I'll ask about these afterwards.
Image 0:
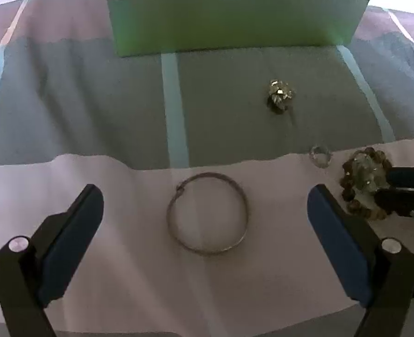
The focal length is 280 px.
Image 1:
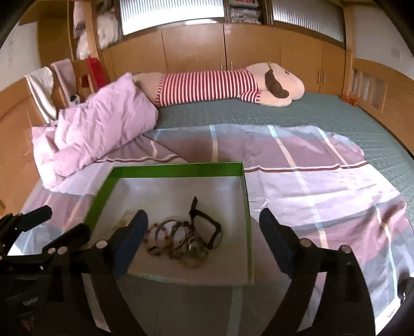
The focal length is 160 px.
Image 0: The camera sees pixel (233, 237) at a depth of 8 inches.
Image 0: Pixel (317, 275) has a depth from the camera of 7 inches.
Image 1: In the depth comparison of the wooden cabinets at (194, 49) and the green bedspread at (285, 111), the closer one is the green bedspread.
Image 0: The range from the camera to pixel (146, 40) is 10 inches.
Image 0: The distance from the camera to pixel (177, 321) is 7 inches.
